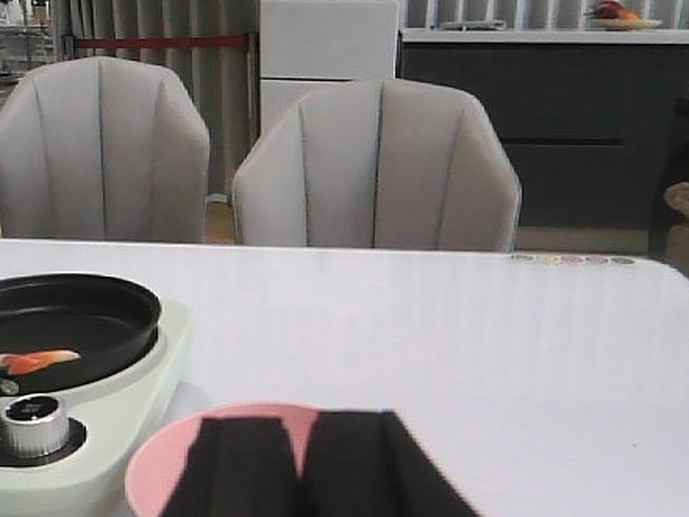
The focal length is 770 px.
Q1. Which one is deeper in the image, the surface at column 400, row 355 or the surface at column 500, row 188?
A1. surface at column 500, row 188

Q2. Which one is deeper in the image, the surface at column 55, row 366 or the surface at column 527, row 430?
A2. surface at column 527, row 430

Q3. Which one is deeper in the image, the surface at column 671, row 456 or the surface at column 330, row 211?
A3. surface at column 330, row 211

